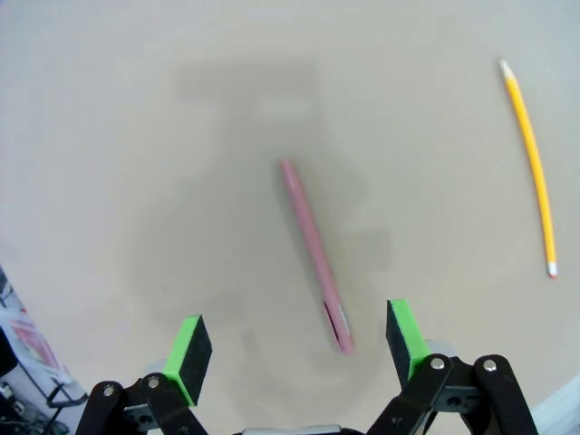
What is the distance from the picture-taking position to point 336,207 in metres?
0.20

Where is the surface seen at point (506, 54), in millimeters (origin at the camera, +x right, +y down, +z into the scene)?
(150, -119, 174)

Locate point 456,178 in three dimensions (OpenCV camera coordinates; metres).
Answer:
(0.109, -0.031, 0.198)

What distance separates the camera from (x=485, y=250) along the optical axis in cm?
21.5

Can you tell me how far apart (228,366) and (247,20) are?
23.8 cm

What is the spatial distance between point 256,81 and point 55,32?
0.15 meters

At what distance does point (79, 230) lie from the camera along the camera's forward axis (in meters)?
0.20

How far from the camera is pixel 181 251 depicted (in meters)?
0.20

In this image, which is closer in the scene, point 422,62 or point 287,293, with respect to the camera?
point 422,62

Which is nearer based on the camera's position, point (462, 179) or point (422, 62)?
point (422, 62)

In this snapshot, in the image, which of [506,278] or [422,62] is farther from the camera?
[506,278]

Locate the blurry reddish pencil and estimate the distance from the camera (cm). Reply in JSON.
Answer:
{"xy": [308, 243], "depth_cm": 20.3}

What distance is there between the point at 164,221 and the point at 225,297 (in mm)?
64

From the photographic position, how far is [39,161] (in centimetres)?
18.1

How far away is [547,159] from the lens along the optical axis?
0.20m

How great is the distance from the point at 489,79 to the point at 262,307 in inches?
8.73

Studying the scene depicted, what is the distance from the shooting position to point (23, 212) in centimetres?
19.1

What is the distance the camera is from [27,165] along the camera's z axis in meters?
0.18
